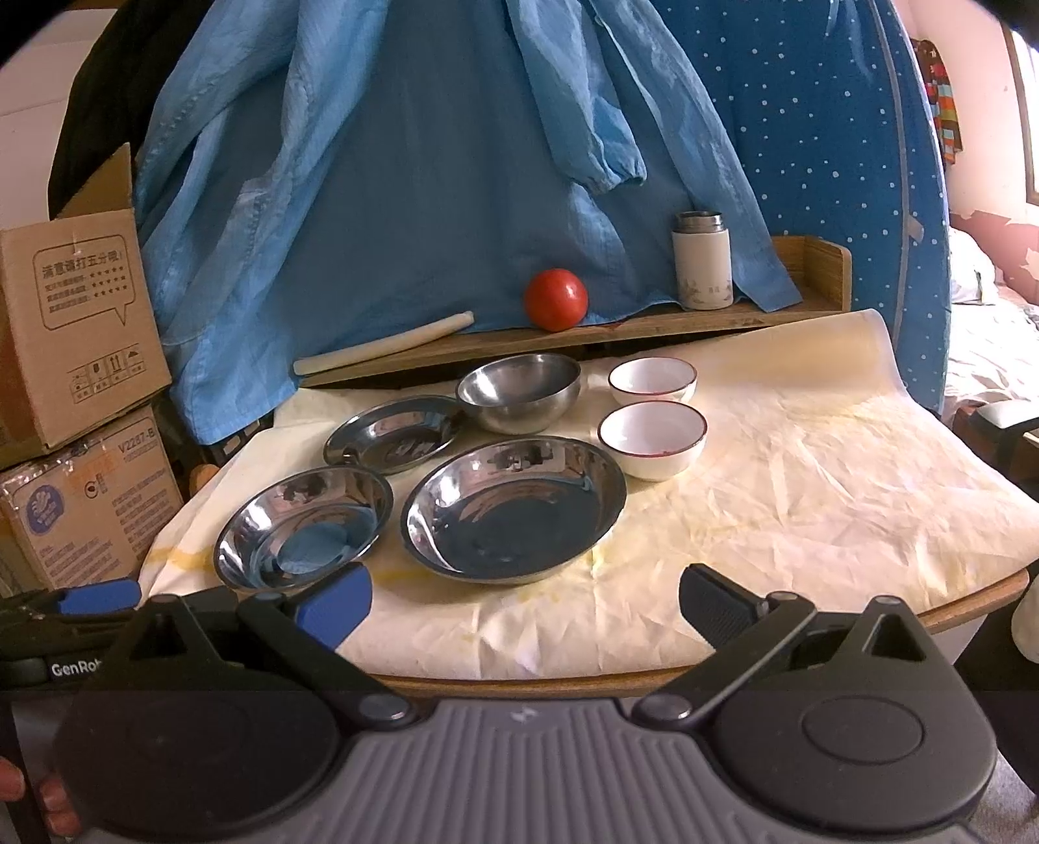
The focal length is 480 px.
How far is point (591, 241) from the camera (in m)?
0.506
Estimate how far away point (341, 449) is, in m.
0.485
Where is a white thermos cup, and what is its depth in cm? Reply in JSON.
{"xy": [702, 260], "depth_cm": 47.2}
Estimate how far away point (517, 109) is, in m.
0.410
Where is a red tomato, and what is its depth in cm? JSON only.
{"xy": [556, 299], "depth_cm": 49.5}
